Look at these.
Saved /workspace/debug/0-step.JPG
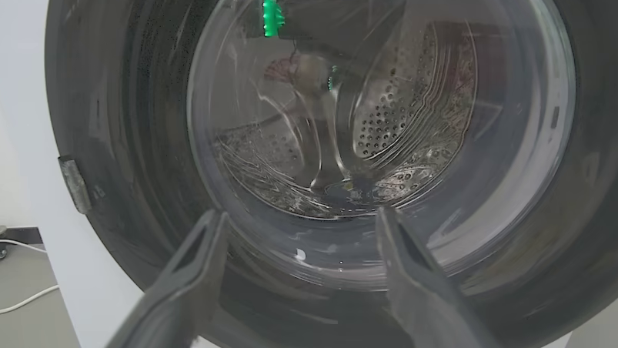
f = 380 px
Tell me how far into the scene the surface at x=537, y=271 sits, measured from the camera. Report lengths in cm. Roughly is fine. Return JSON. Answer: {"result_cm": 36}
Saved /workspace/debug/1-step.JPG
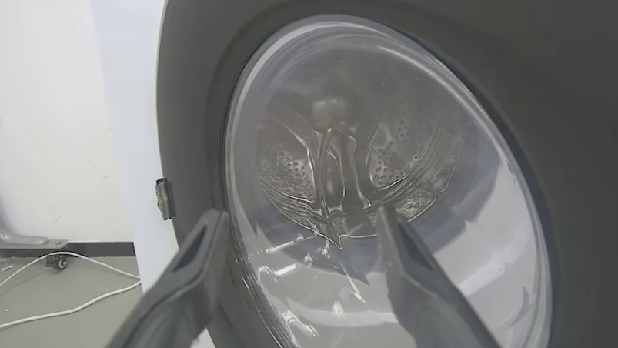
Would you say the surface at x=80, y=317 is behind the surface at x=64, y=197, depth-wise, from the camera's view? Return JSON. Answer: {"result": false}
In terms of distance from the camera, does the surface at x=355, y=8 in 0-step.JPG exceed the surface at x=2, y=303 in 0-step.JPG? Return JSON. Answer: {"result": false}
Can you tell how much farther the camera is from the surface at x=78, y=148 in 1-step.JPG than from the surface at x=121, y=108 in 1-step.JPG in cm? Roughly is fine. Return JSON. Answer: {"result_cm": 61}
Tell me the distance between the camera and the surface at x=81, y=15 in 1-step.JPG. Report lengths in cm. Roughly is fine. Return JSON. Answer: {"result_cm": 92}
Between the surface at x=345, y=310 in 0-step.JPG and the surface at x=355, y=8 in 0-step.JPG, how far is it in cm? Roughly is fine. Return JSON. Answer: {"result_cm": 29}
